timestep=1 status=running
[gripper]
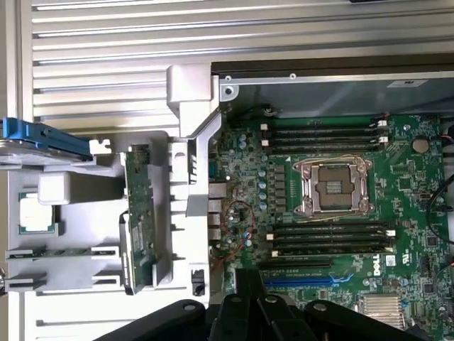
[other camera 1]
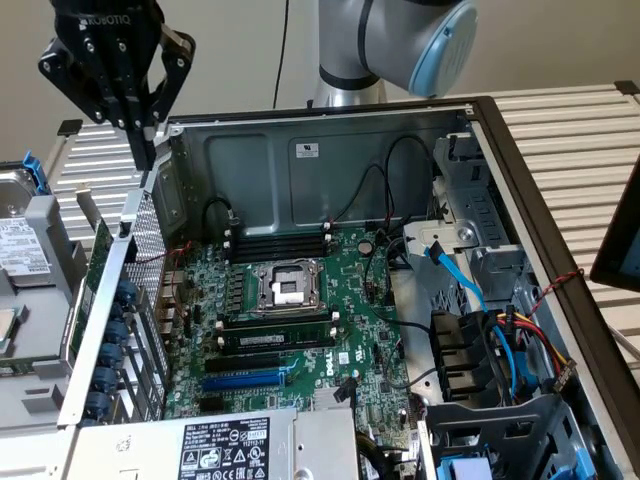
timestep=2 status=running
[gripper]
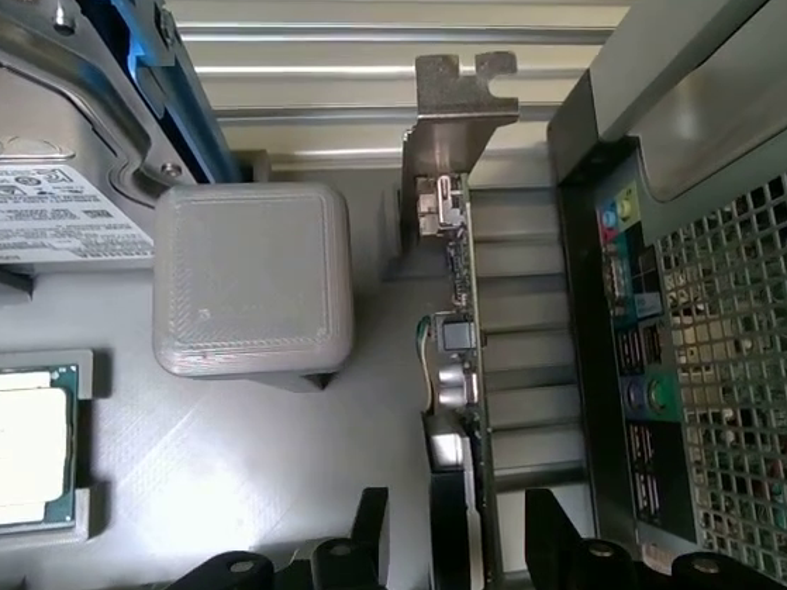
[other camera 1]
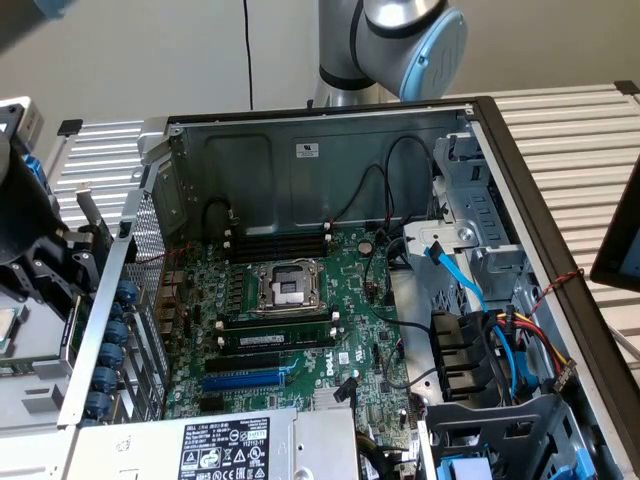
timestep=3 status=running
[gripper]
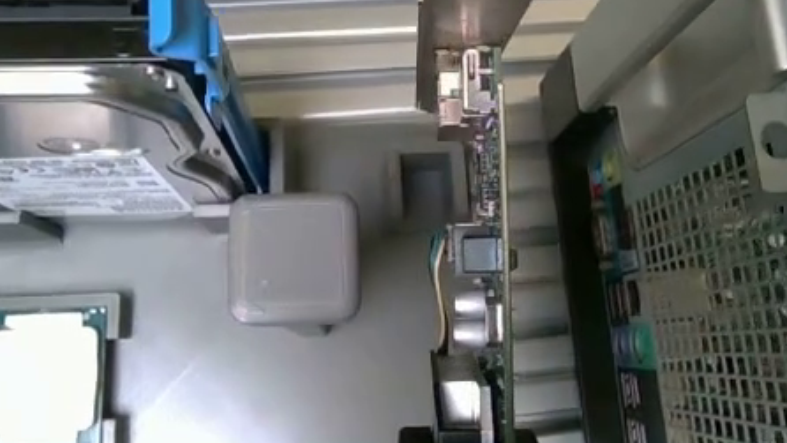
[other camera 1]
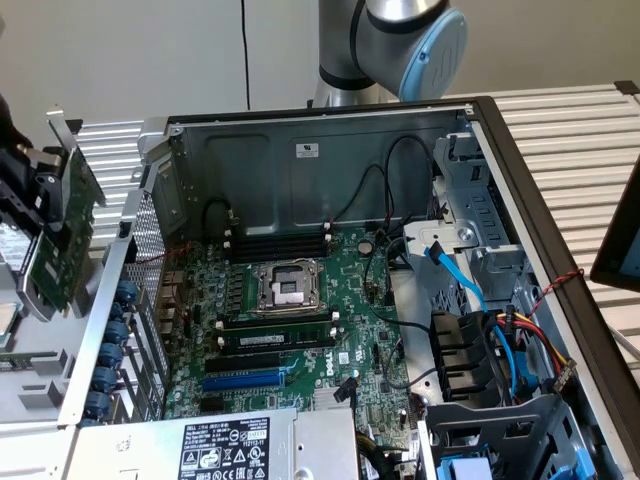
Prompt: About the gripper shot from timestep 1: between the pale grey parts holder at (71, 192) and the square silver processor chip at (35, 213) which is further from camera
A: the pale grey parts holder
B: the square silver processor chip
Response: B

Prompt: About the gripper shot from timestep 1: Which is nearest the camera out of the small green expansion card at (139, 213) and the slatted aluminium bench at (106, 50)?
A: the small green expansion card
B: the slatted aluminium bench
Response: A

